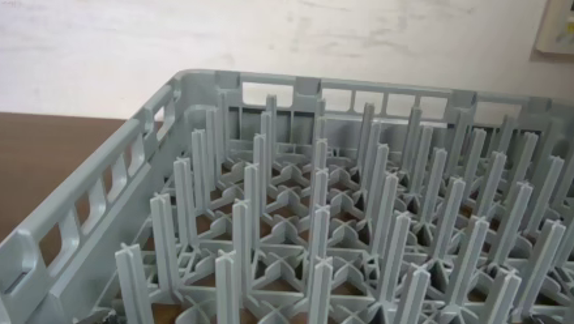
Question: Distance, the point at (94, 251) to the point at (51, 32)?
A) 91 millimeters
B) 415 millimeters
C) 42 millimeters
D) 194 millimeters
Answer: B)

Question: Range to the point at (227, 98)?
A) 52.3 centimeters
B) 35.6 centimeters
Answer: A)

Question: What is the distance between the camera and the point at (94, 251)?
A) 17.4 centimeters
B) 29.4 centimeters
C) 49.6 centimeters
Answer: B)

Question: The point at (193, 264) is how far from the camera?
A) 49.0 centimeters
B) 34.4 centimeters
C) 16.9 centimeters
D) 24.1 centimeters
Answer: B)

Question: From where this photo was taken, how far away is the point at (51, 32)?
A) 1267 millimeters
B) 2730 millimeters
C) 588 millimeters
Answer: C)

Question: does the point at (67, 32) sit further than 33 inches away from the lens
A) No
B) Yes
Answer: A)

